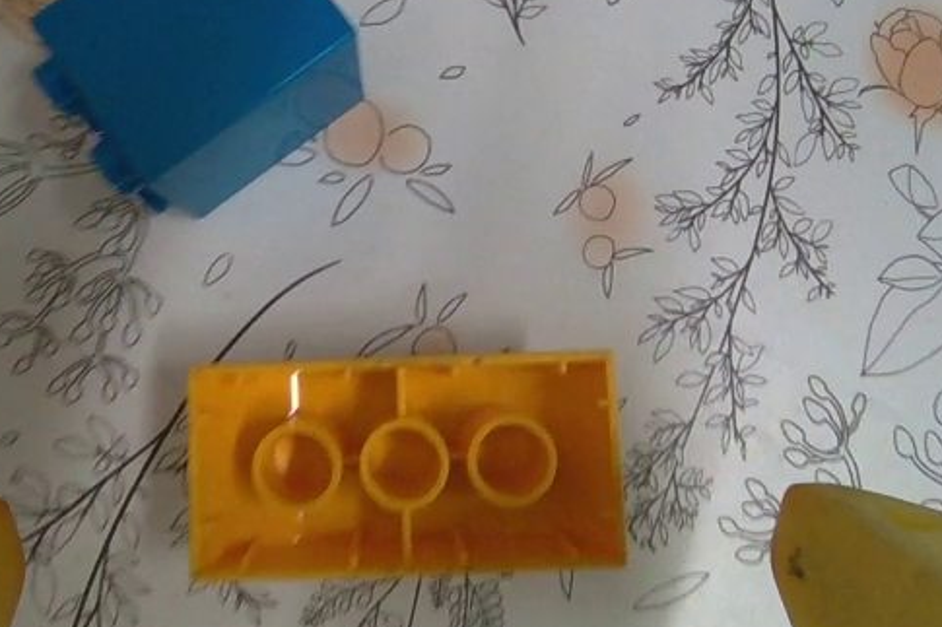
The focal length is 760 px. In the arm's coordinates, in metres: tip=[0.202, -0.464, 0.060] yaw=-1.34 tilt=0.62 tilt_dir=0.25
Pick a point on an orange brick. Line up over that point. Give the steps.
Orange brick: pixel (399, 459)
Where the gripper would land: (396, 505)
Gap right in the picture ≈ 0.000 m
Gap up in the picture ≈ 0.006 m
Picture right, in the arm's axes = (cos(yaw), sin(yaw)) = (cos(-1.34), sin(-1.34)) = (0.229, -0.973)
Picture up, in the arm's axes = (-sin(yaw), cos(yaw)) = (0.973, 0.229)
Move = gap right * picture right + gap up * picture up = 0.000 * (0.229, -0.973) + 0.006 * (0.973, 0.229) = (0.006, 0.001) m
New position = tip + move = (0.202, -0.464) + (0.006, 0.001) = (0.208, -0.463) m
Length of the move = sqrt(0.006^2 + 0.001^2) = 0.006 m
Lined up already (within 0.02 m)? 0.006 < 0.02, so yes
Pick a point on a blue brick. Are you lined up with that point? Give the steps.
Blue brick: pixel (197, 45)
Where the gripper would land: (396, 505)
Gap right in the picture ≈ -0.028 m
Gap up in the picture ≈ 0.067 m
Picture right, in the arm's axes = (cos(yaw), sin(yaw)) = (cos(-1.34), sin(-1.34)) = (0.229, -0.973)
Picture up, in the arm's axes = (-sin(yaw), cos(yaw)) = (0.973, 0.229)
Move = gap right * picture right + gap up * picture up = -0.028 * (0.229, -0.973) + 0.067 * (0.973, 0.229) = (0.059, 0.043) m
New position = tip + move = (0.202, -0.464) + (0.059, 0.043) = (0.261, -0.421) m
Length of the move = sqrt(0.059^2 + 0.043^2) = 0.073 m
Lined up (within 0.02 m)? 0.073 >= 0.02, so no
